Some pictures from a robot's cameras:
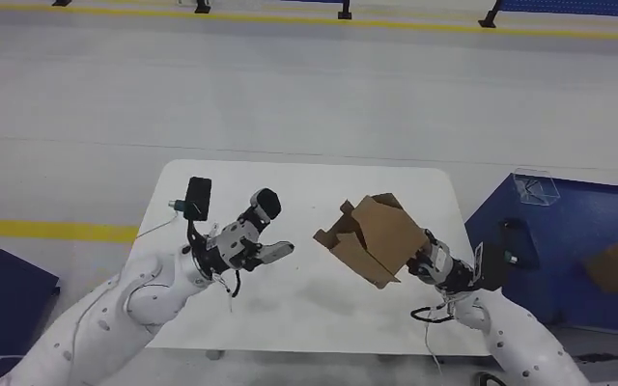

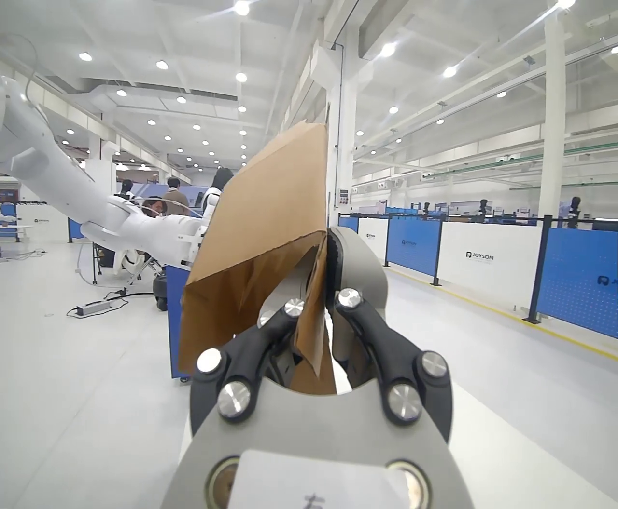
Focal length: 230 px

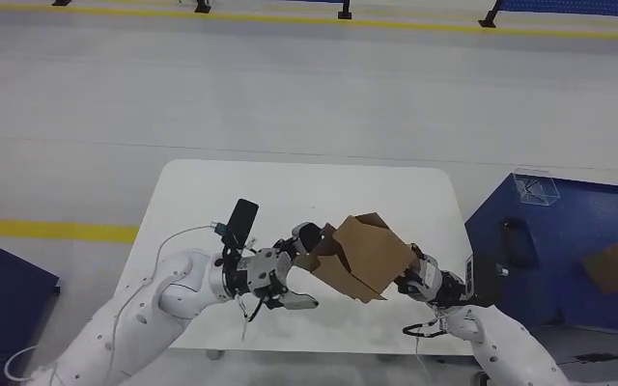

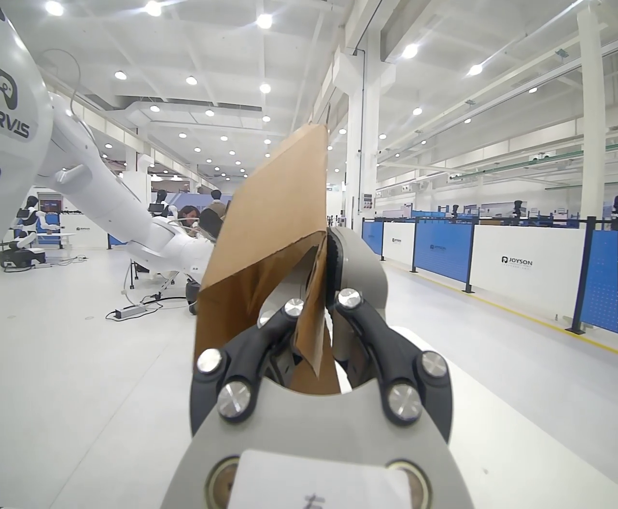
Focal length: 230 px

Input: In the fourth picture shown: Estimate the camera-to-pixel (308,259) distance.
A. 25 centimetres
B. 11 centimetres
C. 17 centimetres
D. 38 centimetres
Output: B. 11 centimetres
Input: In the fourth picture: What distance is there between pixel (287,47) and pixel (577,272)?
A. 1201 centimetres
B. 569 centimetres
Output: B. 569 centimetres
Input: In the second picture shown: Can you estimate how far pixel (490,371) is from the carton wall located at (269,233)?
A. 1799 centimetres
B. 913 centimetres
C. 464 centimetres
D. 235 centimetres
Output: D. 235 centimetres
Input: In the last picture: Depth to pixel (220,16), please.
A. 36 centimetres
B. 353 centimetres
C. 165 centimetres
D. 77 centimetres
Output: B. 353 centimetres
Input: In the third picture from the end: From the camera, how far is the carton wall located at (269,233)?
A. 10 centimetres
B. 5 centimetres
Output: A. 10 centimetres
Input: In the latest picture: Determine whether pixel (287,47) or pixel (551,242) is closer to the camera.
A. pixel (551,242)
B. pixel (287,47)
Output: A. pixel (551,242)
